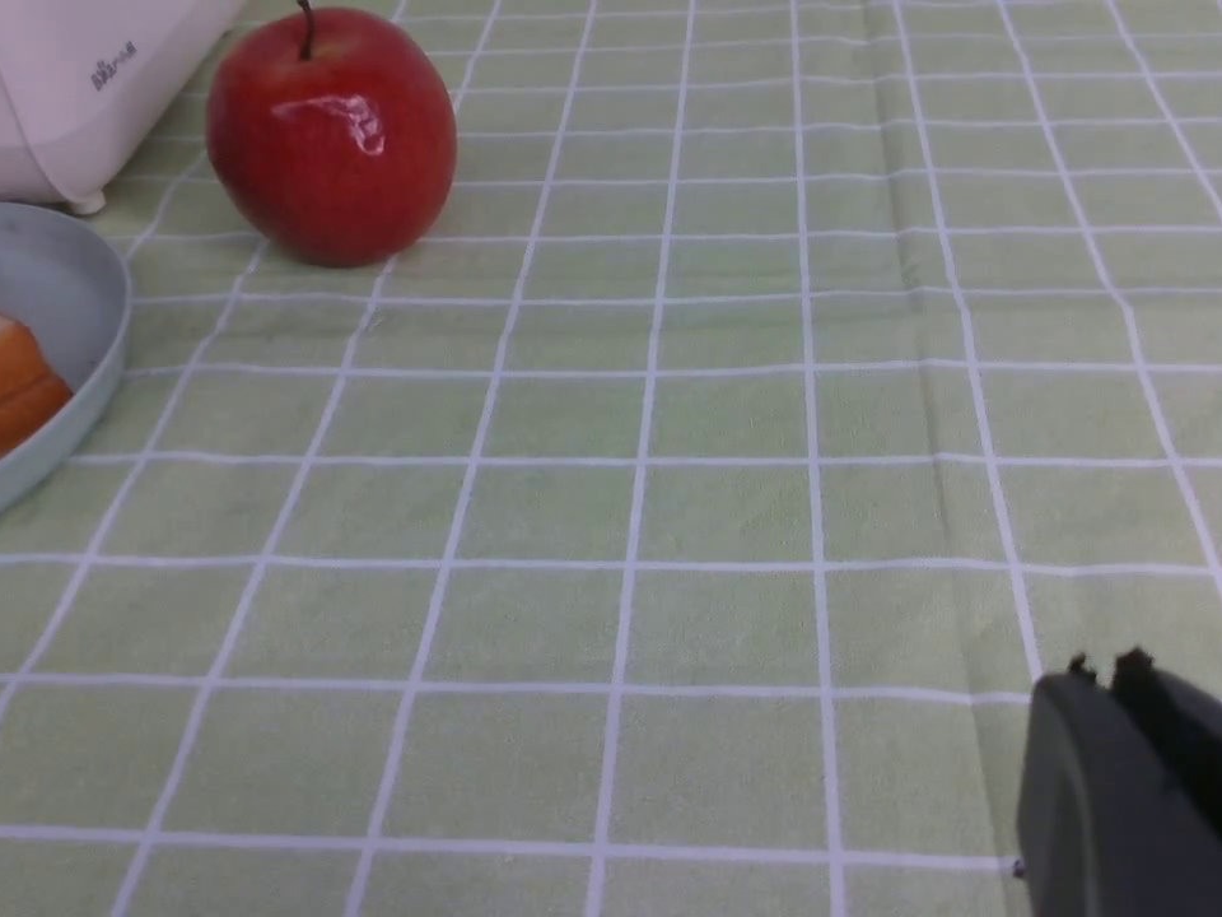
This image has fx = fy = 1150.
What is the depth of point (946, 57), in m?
0.499
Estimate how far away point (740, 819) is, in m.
0.242
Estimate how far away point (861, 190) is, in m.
0.425
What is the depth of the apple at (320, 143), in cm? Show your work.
Real span: about 7.9 cm
Opposite edges: (233, 201), (436, 69)
Span in the image = sqrt((436 - 233)^2 + (201 - 69)^2) = 242 px
Depth = focal length * real span / span in the image = 1150 * 7.9 / 242 = 37.5 cm
